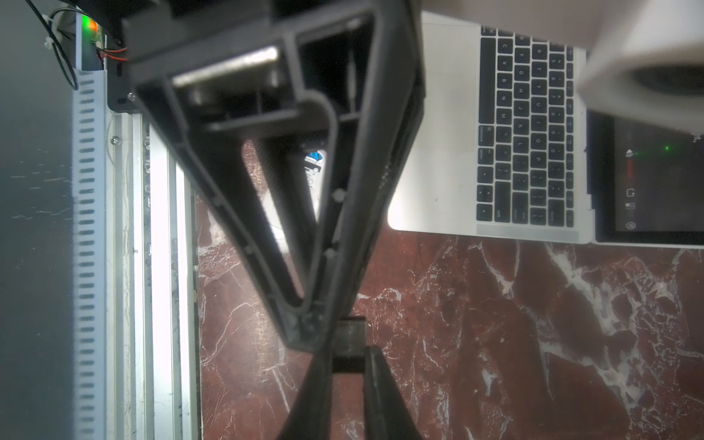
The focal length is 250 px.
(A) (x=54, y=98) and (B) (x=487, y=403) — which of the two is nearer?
(B) (x=487, y=403)

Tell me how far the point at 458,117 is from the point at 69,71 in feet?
1.501

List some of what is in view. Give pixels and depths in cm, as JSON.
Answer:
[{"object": "laptop", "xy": [438, 152], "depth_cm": 27.0}, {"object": "small black block", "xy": [348, 335], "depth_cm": 8.9}]

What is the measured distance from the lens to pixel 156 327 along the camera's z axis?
0.272 m

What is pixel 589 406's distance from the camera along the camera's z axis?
0.254m

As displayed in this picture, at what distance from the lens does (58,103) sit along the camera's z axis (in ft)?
0.954

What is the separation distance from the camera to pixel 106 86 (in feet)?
0.952

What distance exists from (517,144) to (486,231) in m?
0.096

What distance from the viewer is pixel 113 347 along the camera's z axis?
268 mm

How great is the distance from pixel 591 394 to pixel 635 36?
0.353 m

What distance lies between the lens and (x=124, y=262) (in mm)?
275

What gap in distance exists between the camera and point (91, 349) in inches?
10.56

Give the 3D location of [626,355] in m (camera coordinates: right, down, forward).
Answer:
(0.292, 0.134, 0.257)

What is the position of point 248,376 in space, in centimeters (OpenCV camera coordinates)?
(-10.6, 16.0, 26.6)

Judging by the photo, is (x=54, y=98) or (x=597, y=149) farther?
(x=54, y=98)

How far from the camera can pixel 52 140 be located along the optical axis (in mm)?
287

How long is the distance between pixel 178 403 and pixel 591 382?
0.437 metres

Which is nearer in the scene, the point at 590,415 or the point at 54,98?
the point at 590,415
